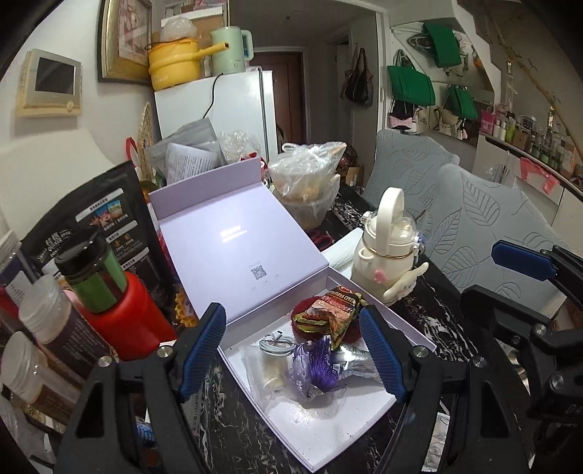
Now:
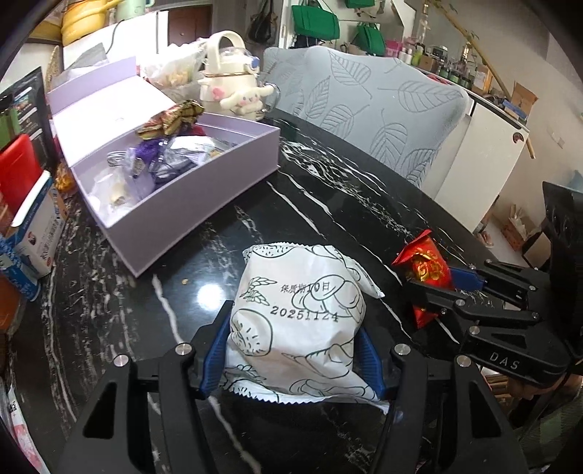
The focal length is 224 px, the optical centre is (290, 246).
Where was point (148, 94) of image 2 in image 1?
[286, 230]
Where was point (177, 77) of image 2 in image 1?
[309, 191]
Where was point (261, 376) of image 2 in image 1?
out of view
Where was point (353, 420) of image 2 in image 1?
out of view
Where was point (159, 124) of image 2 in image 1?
[323, 319]
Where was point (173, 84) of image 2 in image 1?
[304, 199]
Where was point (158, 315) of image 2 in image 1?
out of view
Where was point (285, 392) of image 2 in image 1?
out of view
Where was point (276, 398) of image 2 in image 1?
out of view
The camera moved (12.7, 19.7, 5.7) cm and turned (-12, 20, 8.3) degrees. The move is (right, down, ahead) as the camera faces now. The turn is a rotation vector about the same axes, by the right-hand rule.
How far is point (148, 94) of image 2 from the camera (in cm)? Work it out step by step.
In image 1: (286, 230)
Lens distortion: too large to triangulate
Depth by eye ≈ 29.1 cm
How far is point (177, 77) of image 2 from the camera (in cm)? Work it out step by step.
In image 1: (309, 191)
Lens distortion: too large to triangulate
Depth by eye ≈ 36.9 cm
